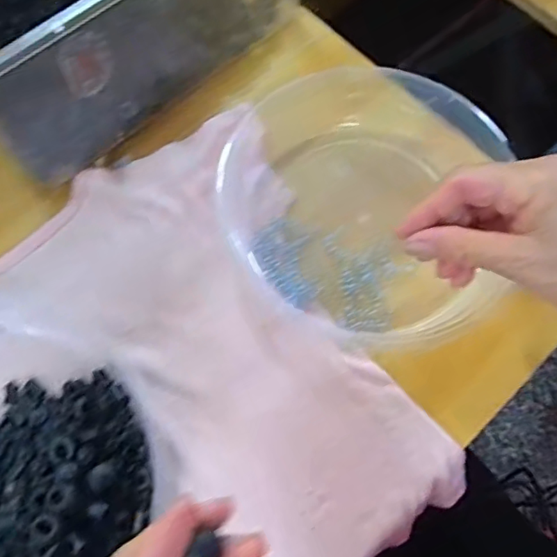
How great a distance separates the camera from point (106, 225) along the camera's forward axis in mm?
387

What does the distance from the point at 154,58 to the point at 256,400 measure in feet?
0.841

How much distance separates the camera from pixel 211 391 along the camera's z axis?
34.5 cm

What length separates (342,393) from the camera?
0.352 m

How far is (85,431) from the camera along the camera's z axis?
1.066 ft

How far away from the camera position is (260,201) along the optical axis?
400 mm

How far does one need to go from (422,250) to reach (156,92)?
0.777 feet

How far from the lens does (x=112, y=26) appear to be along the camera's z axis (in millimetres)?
383

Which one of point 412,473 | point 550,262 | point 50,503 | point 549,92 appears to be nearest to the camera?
point 550,262

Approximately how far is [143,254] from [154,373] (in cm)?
8.5

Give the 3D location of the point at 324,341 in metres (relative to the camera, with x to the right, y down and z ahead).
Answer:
(0.030, 0.042, 0.361)

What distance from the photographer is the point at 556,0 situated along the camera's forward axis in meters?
0.545

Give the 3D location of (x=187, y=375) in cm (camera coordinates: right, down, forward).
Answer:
(-5.8, 6.2, 34.7)

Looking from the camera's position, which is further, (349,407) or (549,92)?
(549,92)

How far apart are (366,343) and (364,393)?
1.26 inches

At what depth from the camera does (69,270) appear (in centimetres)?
37.4

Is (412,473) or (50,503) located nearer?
(50,503)

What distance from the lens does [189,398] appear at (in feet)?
1.121

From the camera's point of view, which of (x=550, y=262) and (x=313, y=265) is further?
(x=313, y=265)

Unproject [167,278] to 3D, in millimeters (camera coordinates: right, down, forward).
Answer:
(-76, 1, 374)

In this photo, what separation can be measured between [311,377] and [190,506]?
160 mm

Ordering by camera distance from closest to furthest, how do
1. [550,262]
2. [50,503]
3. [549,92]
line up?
[550,262], [50,503], [549,92]

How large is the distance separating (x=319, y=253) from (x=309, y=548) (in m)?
0.185
